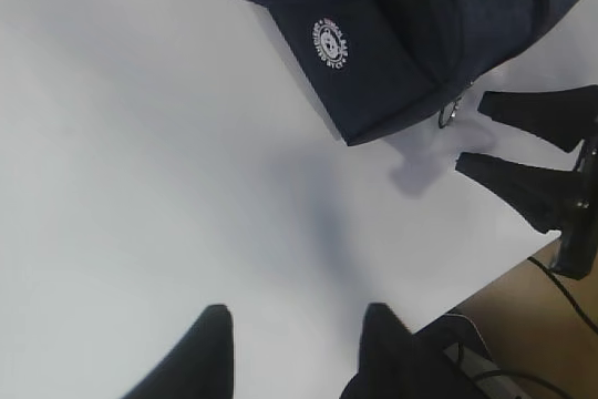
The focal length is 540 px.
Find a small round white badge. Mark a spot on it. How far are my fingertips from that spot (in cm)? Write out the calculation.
Where the fingertips would meet: at (300, 360), depth ~ 12.0 cm
Small round white badge: at (331, 41), depth ~ 36.4 cm
Ahead = object depth - fingertip depth = 36.4 - 12.0 = 24.4 cm
Right of the fingertips ~ 2.6 cm
Down from the fingertips ~ -14.0 cm
Total distance = sqrt(ahead**2 + right**2 + down**2) = sqrt(24.4**2 + 2.6**2 + (-14.0)**2) = 28.3 cm
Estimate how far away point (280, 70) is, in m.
0.44
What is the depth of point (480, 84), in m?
0.47
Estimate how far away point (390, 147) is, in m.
0.45
